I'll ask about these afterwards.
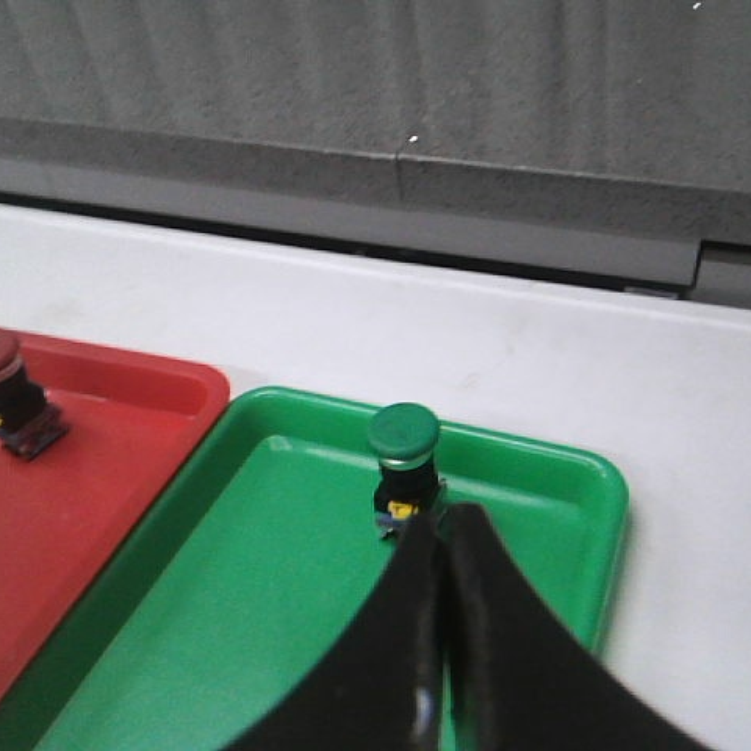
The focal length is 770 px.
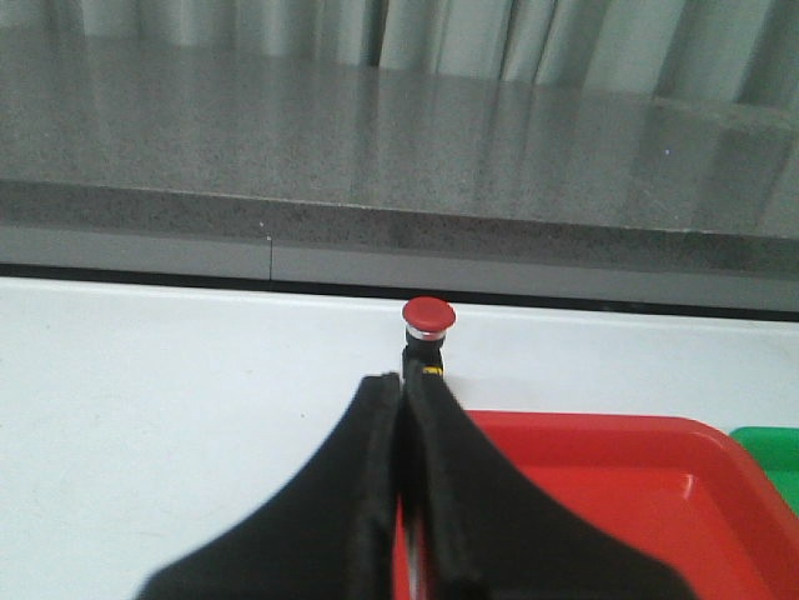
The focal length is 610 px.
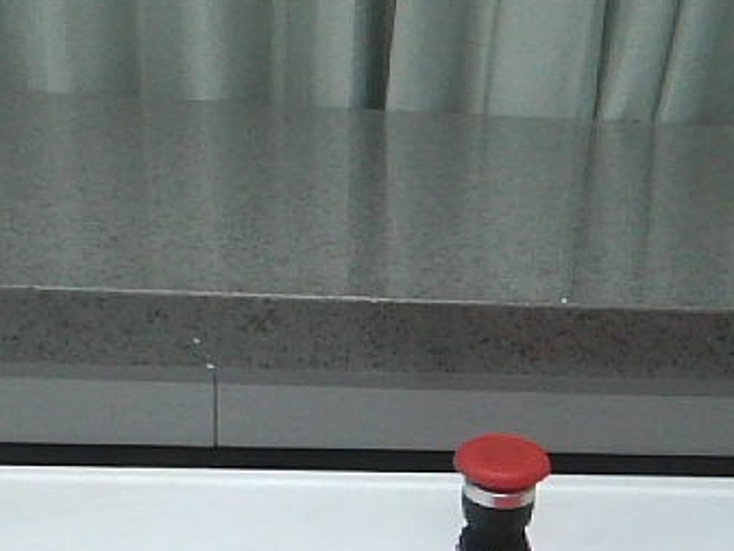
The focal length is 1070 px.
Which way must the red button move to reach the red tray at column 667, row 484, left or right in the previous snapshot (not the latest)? Right
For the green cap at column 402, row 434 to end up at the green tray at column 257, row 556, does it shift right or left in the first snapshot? Left
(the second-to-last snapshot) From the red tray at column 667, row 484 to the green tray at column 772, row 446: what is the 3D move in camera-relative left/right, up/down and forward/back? Right: 0.083m, up: 0.020m, forward: 0.020m
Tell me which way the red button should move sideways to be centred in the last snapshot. Left
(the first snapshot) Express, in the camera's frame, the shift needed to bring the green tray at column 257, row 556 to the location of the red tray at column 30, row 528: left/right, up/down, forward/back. Left: 0.139m, up: 0.010m, forward: 0.028m
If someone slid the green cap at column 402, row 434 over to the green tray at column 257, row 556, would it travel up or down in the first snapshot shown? Down
